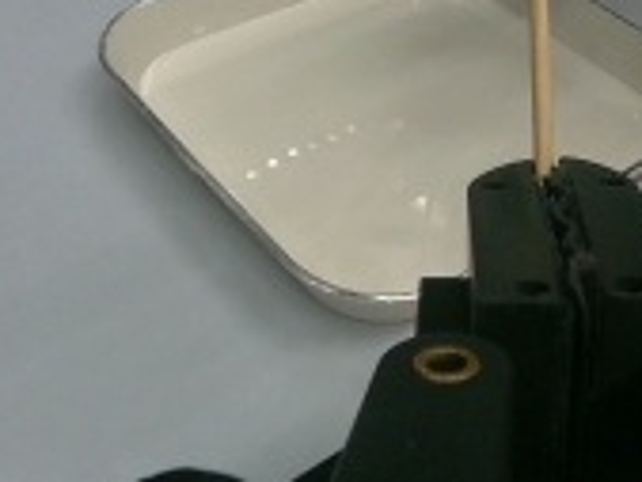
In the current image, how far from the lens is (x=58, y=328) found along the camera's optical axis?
21.9cm

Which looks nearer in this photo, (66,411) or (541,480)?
(541,480)

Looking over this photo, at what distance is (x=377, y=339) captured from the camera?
21.0cm

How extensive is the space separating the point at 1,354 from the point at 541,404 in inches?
6.58

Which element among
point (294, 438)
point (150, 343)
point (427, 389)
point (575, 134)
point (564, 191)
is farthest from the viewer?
point (575, 134)

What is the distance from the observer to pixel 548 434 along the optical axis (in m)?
0.078

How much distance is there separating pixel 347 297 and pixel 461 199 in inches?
2.39

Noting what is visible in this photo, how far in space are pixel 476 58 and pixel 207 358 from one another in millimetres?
144

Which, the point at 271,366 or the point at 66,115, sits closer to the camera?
the point at 271,366

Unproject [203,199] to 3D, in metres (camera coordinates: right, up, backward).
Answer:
(-0.033, 0.012, -0.247)

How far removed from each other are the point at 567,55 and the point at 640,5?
5.5cm

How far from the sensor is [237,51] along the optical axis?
11.39 inches

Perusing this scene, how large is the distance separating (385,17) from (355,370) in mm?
151

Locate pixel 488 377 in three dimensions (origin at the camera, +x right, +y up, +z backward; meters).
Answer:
(0.014, -0.012, -0.070)

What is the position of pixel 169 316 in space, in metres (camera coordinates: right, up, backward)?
(-0.037, -0.019, -0.219)

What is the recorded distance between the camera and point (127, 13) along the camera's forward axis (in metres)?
0.273

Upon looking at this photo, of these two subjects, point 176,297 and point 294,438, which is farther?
point 176,297

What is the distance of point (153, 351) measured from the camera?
0.696ft

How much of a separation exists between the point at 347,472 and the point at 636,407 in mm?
32

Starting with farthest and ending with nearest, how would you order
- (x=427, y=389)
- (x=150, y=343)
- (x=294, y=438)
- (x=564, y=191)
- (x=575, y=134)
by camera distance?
(x=575, y=134), (x=150, y=343), (x=294, y=438), (x=564, y=191), (x=427, y=389)

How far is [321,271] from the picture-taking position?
0.224 meters

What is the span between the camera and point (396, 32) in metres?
0.297

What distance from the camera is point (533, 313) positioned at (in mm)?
77
